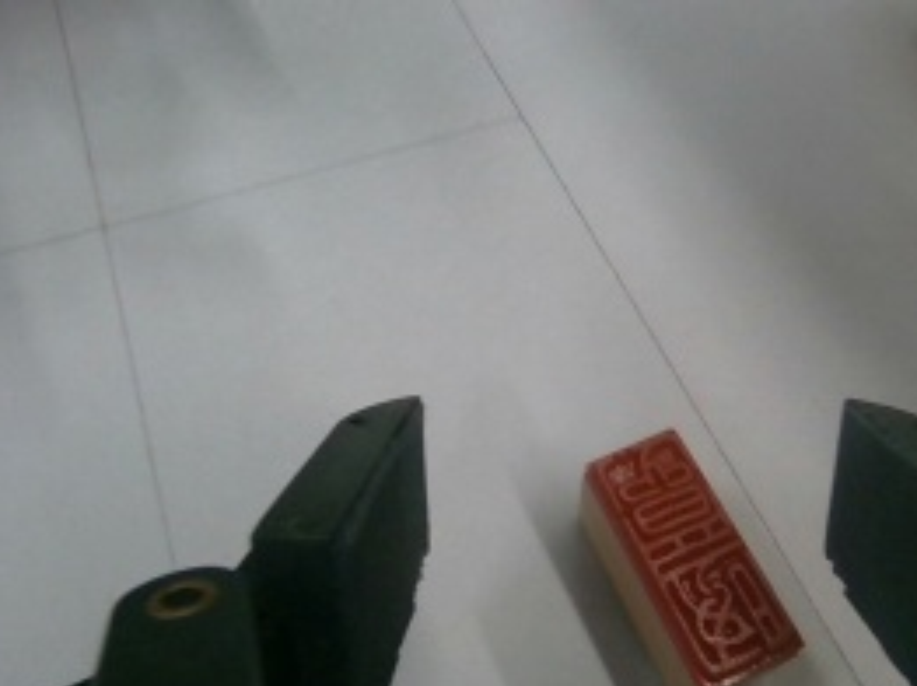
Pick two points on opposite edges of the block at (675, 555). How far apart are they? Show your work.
True span ≈ 3.5 cm
Endpoints: (620, 451), (742, 679)
Span in pixels = √((742 − 620)² + (679 − 451)²) = 259 px
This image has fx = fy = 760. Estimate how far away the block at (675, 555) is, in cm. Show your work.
Depth = focal length × true span / span in pixels = 760 × 3.5 / 259 = 10.3 cm
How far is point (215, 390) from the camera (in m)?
0.138
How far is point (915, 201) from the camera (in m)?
0.169
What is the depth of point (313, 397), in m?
0.139
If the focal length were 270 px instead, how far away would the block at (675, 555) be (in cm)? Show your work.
Depth = focal length × true span / span in pixels = 270 × 3.5 / 259 = 3.6 cm
